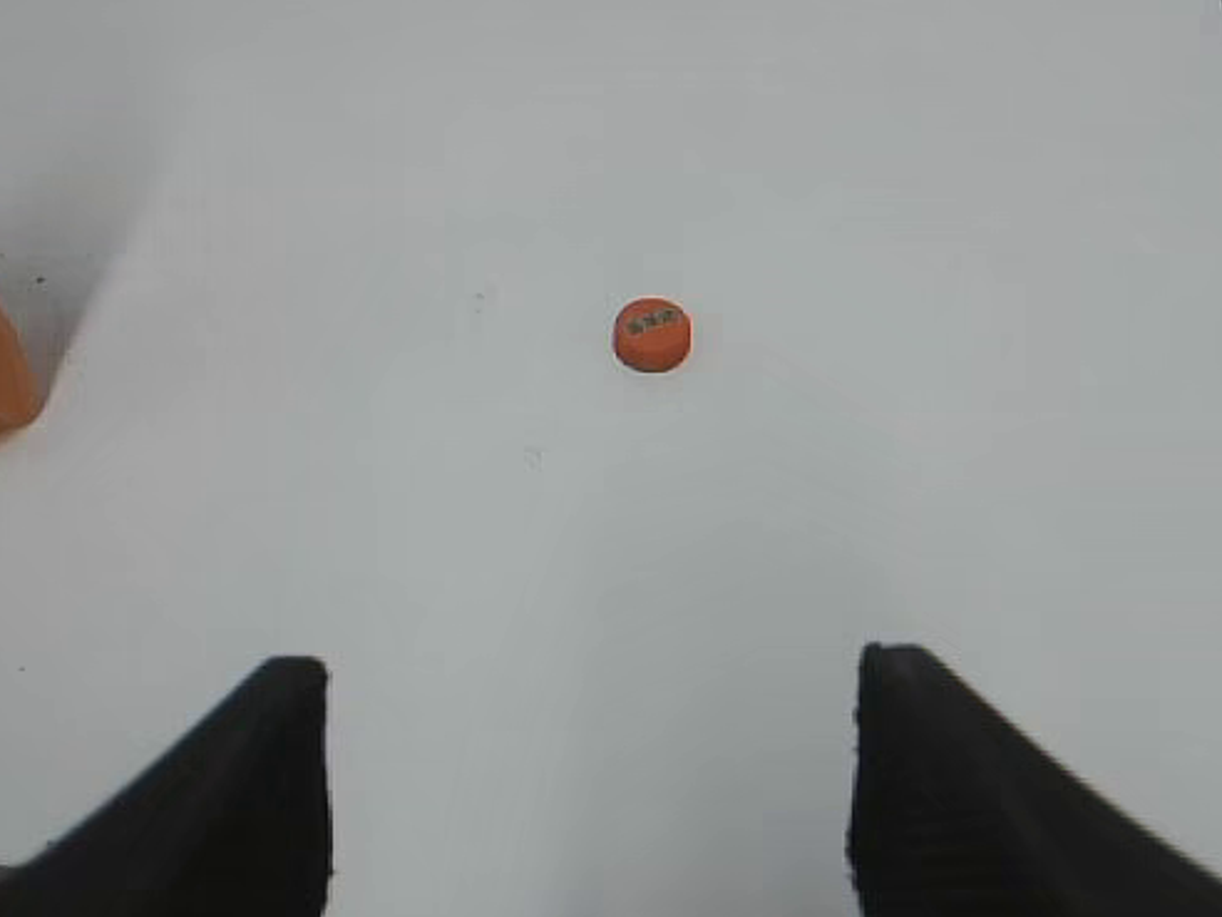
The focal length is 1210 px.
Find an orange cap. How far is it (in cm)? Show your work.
Location: (649, 326)
Opposite edges: (614, 335), (691, 335)
Span in the image = 691 - 614 = 77 px
Real span ≈ 2.9 cm
Distance from the camera = focal length * real span / span in the image = 1210 * 2.9 / 77 = 45.6 cm
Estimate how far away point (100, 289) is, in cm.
47.9
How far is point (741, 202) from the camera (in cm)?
51.1
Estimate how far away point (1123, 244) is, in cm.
49.3
